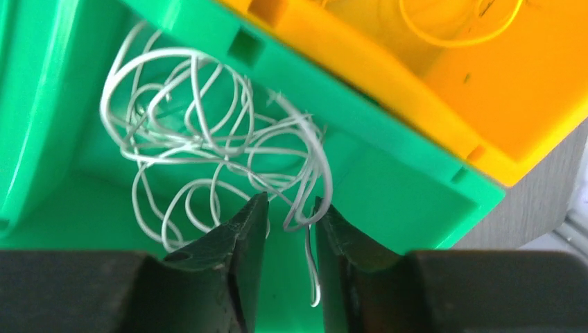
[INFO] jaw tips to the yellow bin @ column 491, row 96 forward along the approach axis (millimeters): 30
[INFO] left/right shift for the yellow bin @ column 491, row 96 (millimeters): right by 92
